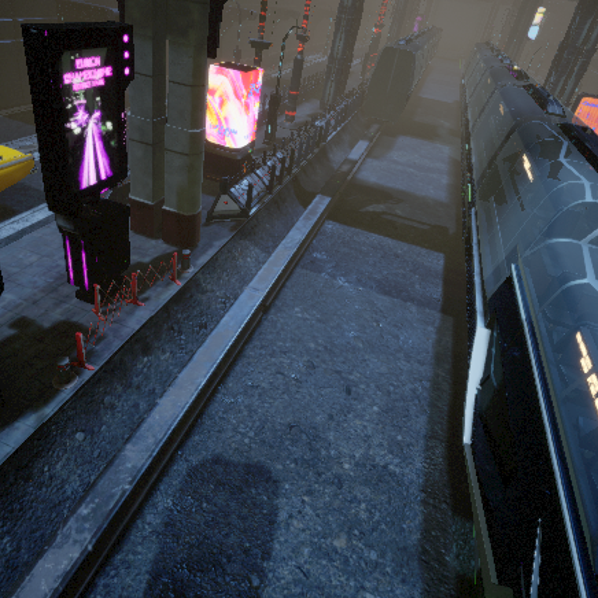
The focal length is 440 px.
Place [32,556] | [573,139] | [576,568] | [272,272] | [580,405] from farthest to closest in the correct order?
[272,272], [573,139], [32,556], [580,405], [576,568]

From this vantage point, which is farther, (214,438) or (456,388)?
(456,388)

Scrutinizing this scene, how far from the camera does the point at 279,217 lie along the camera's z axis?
17.2 m

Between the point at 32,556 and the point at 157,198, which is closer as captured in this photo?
the point at 32,556

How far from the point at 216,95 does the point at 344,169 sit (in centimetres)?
1292

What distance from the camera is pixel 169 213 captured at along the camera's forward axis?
1238 cm

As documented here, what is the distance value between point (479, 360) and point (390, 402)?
2.95 m

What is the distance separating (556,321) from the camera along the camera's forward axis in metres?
7.75

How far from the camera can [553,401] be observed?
18.6ft

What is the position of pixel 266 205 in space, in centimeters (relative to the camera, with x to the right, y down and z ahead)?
(-127, -368, 1666)

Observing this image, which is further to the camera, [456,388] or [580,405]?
[456,388]

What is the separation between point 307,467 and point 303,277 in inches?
269

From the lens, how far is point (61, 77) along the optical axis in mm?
7124

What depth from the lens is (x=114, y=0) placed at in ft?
78.2

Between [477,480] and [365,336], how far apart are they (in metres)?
5.67

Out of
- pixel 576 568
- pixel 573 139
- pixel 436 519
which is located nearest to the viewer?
pixel 576 568

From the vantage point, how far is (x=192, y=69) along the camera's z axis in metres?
9.95

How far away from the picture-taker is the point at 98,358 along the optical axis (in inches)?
363

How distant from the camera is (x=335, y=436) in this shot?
1020 centimetres

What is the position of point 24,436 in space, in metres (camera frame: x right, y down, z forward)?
(-4.75, 2.34, 7.63)

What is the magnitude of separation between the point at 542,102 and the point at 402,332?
915cm

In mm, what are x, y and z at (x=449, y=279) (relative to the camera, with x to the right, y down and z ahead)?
(5499, -806, 16508)

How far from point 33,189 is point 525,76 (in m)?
21.9
